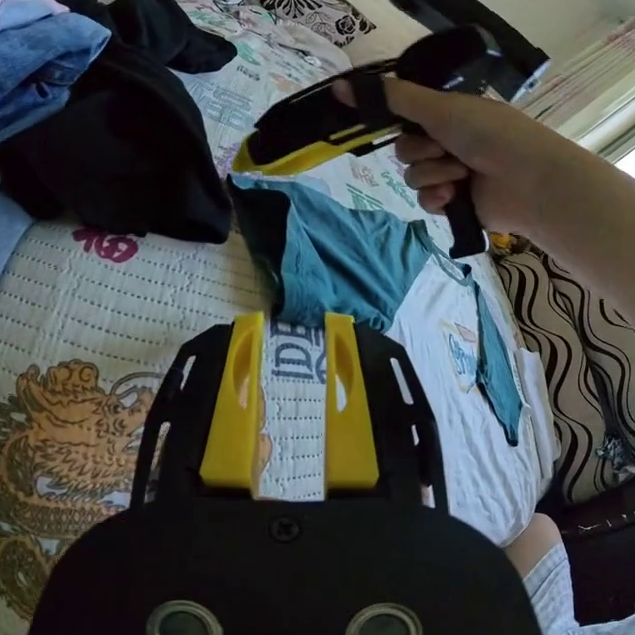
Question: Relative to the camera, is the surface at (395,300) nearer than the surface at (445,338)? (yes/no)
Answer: yes

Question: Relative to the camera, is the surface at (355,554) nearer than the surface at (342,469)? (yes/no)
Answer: yes

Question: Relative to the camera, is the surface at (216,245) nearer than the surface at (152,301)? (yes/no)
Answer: no

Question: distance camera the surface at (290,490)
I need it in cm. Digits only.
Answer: 17.8

